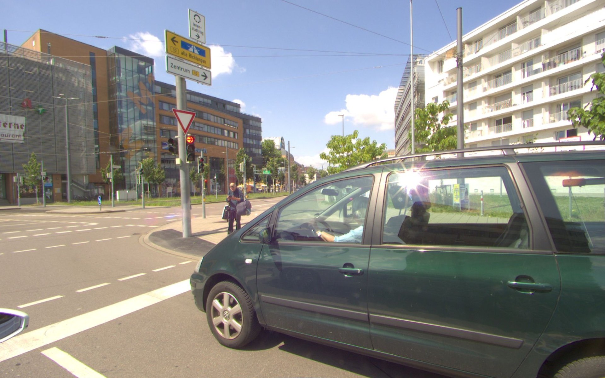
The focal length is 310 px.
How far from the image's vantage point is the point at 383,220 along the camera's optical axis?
2.25 meters

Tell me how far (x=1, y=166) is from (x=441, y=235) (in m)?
63.3

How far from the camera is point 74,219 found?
16524 mm

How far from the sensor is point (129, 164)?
6551 cm

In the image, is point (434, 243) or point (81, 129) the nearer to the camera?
point (434, 243)

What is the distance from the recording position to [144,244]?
9.19m

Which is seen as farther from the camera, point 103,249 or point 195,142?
point 195,142

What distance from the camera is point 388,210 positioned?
227 cm

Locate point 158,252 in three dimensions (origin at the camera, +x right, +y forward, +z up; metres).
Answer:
(-3.73, 8.00, -1.42)

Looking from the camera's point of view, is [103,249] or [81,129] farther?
[81,129]

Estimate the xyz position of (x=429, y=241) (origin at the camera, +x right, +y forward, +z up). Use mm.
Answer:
(1423, 3477, -501)

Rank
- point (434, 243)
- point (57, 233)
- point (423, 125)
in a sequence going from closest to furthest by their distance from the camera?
point (434, 243), point (57, 233), point (423, 125)

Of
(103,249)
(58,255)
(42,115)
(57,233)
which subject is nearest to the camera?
(58,255)

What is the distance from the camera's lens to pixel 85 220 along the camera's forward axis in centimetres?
1571

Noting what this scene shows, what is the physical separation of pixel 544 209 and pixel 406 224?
2.86 feet

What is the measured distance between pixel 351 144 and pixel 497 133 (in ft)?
81.2

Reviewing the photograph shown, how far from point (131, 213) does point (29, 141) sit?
144ft

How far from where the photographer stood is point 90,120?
5666 cm

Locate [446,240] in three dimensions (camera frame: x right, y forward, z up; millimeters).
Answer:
(1618, 3475, -495)

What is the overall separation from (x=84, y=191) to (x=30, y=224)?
2007 inches

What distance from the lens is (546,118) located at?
33788mm

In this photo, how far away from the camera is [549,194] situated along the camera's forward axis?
1.84m

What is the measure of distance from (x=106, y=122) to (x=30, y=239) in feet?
211
